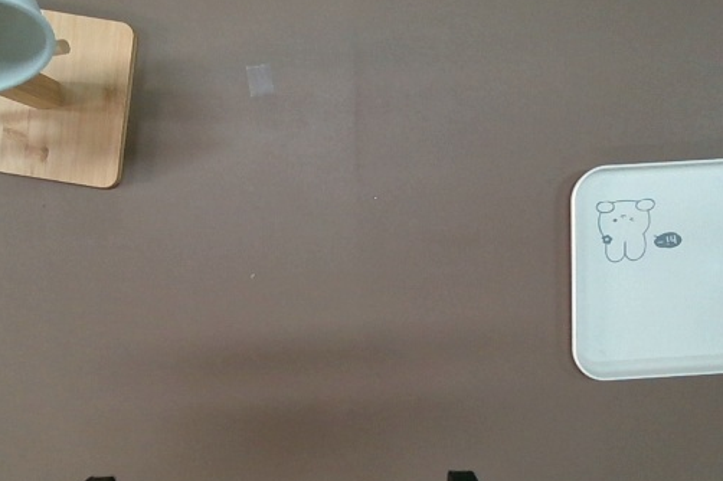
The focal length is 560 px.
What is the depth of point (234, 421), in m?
0.585
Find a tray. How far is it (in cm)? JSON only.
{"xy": [673, 239], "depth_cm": 56.5}
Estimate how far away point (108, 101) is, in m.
0.540
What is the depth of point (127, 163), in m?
0.556
